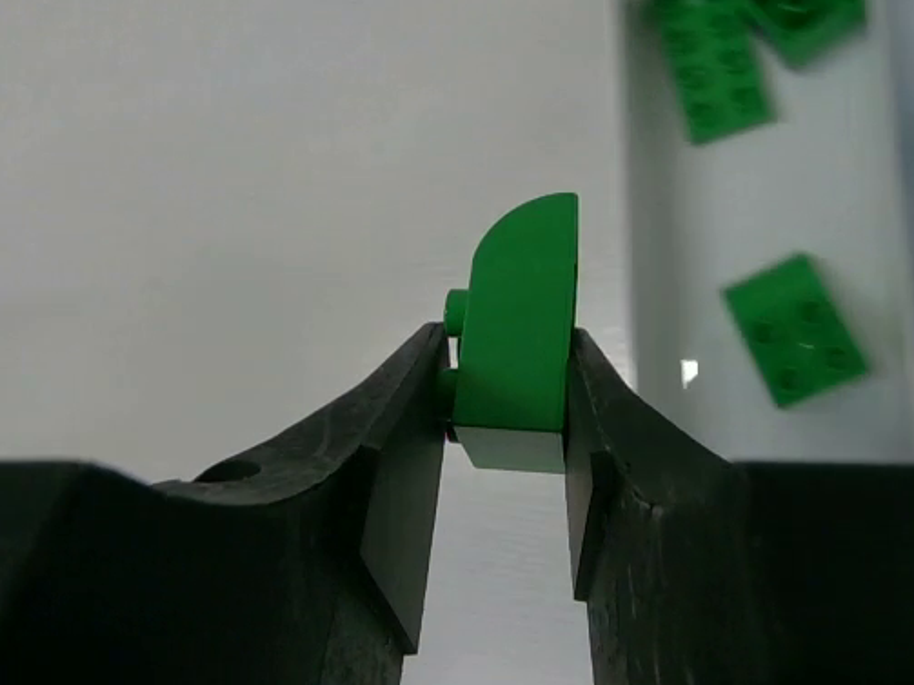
What's the grasp width for the green lego at 800,344 (cm)? A rough figure will do. Write numbers in words. Three centimetres
Depth reading at the green lego at 800,344 (cm)? A rough figure will do. Write numbers in words. Twenty-three centimetres
Estimate the distance between the camera and the green two-by-four studded brick at 700,20. Give it in cm. A rough figure will do. Write numbers in words. Twenty-seven centimetres
